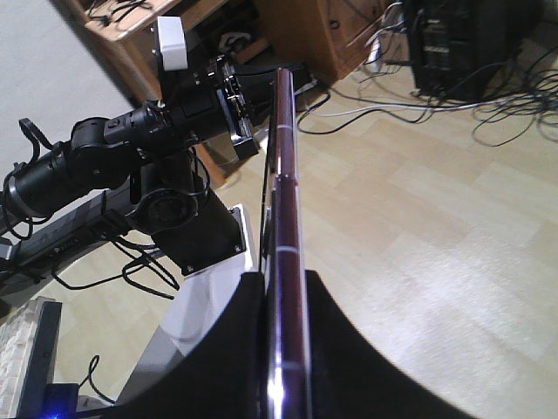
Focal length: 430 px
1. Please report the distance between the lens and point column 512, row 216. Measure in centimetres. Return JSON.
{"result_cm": 132.5}
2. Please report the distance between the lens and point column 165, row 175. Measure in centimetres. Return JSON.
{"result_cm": 48.7}
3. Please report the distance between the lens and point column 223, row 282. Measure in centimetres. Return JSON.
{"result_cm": 58.6}
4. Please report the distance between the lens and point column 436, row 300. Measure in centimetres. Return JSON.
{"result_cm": 122.2}
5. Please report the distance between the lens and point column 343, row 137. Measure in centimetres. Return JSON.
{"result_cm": 177.6}
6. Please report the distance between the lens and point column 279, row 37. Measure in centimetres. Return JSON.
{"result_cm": 216.3}
